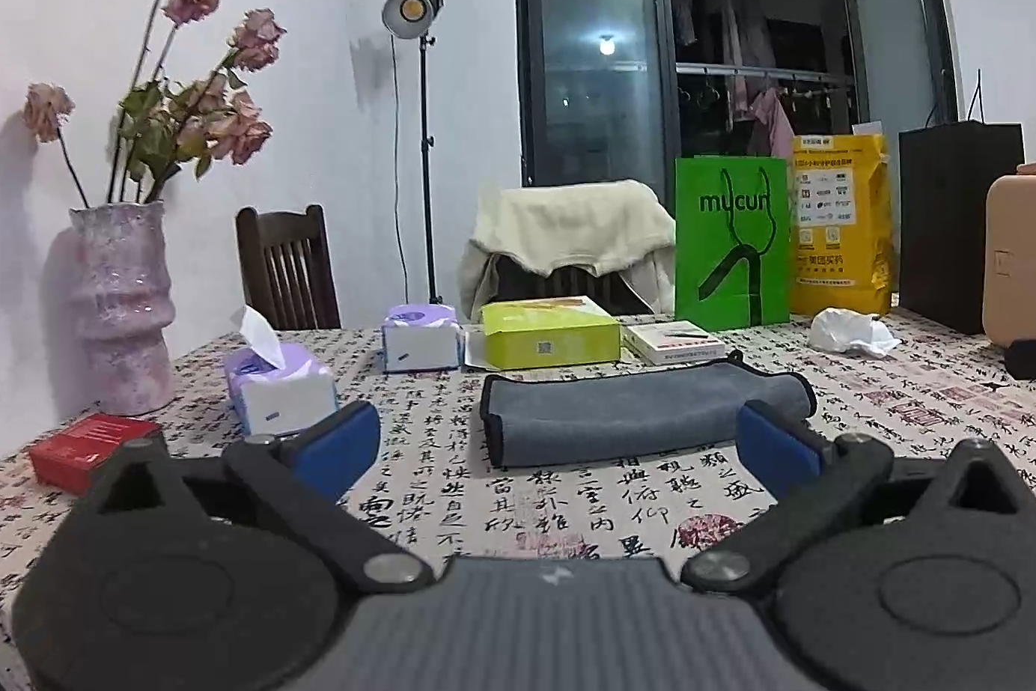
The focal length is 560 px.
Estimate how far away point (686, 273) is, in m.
0.873
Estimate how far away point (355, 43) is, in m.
1.813
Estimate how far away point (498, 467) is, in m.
0.425
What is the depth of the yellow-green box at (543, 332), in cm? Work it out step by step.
Physical span ≈ 16.9 cm
Endpoints: (485, 337), (619, 326)
Span in the image = √((619 − 485)² + (337 − 326)²) = 134 px
Depth = focal length × physical span ÷ span in the image = 560 × 16.9 ÷ 134 = 70.6 cm
